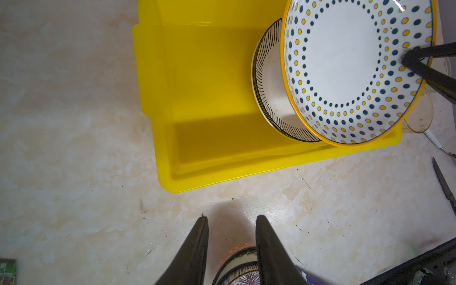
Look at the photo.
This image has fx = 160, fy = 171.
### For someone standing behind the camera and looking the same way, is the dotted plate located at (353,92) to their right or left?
right

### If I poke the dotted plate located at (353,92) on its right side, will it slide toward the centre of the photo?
yes

